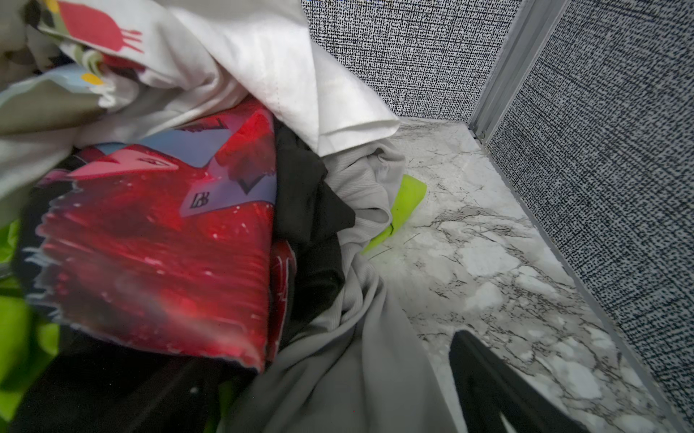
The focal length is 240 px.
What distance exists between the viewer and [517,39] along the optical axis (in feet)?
1.194

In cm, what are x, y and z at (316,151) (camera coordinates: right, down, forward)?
(-1.2, -3.1, 14.3)

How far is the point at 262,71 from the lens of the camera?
11.3 cm

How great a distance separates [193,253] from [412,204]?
7.95 inches

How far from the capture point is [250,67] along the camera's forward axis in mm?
111

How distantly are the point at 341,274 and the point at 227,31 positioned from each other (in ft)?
0.364

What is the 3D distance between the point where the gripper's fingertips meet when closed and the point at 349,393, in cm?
1.9

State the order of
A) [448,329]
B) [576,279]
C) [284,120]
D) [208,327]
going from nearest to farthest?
[208,327] < [284,120] < [448,329] < [576,279]

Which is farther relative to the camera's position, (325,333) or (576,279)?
(576,279)

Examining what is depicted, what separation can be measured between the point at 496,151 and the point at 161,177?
496mm

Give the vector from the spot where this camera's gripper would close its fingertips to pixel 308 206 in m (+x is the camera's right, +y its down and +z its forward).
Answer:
(-0.013, -0.051, 0.020)

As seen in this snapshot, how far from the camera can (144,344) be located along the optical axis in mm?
74

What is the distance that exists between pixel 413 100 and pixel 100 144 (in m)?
0.432

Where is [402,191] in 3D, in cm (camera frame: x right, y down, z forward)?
(6.5, -1.6, 24.3)

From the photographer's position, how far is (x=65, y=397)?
72 millimetres

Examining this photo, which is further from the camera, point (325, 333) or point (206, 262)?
point (325, 333)

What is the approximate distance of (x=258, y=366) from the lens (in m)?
0.069

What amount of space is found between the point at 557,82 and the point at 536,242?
22.3cm

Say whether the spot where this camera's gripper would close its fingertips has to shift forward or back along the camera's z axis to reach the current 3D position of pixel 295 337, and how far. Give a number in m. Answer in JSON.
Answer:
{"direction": "forward", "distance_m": 0.020}

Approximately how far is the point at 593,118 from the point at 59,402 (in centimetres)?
45.7

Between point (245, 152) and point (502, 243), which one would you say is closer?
point (245, 152)

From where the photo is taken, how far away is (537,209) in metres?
0.347

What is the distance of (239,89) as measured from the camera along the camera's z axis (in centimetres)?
12.9

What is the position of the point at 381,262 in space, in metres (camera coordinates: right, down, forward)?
(0.041, 0.047, 0.221)

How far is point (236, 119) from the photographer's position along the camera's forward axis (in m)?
0.124

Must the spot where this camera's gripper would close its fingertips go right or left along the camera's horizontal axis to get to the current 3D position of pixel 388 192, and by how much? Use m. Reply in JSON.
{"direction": "right", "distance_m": 0.042}

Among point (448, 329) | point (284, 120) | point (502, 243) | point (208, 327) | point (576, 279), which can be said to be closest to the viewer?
point (208, 327)
